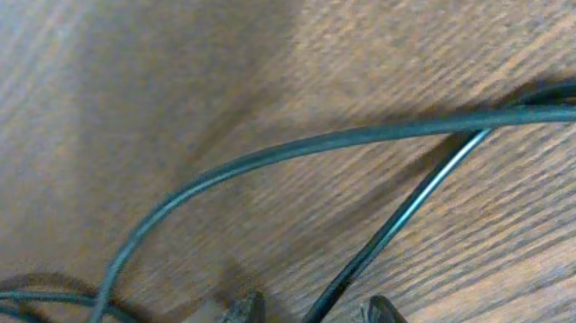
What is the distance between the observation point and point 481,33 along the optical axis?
9.9cm

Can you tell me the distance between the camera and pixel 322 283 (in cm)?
12.7

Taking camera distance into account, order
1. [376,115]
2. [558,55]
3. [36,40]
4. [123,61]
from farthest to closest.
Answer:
[36,40] > [123,61] > [376,115] > [558,55]

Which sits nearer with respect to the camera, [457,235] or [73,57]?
[457,235]

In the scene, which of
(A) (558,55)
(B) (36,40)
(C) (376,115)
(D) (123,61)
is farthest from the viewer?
(B) (36,40)

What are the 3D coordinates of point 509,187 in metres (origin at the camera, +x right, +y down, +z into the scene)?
(0.051, 0.006, 0.100)

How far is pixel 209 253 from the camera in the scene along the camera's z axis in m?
0.15

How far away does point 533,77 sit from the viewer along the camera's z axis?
95mm

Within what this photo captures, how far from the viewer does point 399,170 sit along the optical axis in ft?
0.37

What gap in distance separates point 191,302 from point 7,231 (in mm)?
104

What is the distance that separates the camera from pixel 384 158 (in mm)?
114

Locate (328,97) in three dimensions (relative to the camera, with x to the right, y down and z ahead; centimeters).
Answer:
(1.1, -1.7, 12.0)

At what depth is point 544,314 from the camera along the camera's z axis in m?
0.10

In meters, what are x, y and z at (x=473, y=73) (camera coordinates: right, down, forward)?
(0.043, -0.020, 0.101)

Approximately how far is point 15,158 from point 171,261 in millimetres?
90

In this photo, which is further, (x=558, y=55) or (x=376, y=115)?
(x=376, y=115)

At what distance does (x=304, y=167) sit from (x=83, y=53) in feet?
0.32

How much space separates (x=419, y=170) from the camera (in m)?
0.11

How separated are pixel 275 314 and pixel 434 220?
58 mm

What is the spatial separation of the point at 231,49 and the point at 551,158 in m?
0.09

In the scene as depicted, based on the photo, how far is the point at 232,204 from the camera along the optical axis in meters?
0.14

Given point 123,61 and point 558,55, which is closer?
point 558,55
